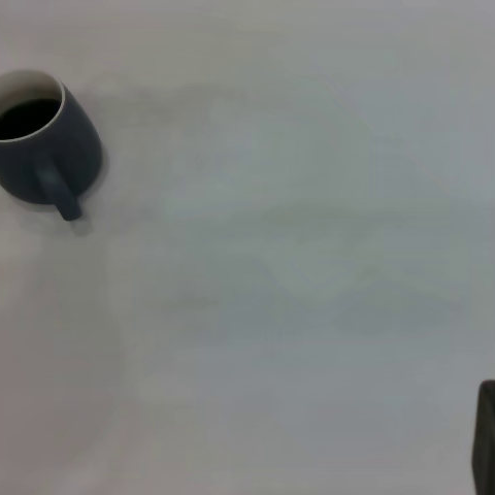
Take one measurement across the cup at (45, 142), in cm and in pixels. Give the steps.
Physical size: about 10.8 cm
Edges: (45, 73), (45, 204)
Apparent size = 204 - 73 = 131 px
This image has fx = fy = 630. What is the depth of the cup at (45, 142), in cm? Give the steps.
Depth = focal length * physical size / apparent size = 630 * 10.8 / 131 = 51.9 cm
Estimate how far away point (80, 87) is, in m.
0.62
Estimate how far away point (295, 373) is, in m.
0.48
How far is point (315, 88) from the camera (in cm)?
62.1
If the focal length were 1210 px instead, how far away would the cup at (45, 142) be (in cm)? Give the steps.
Depth = focal length * physical size / apparent size = 1210 * 10.8 / 131 = 99.8 cm
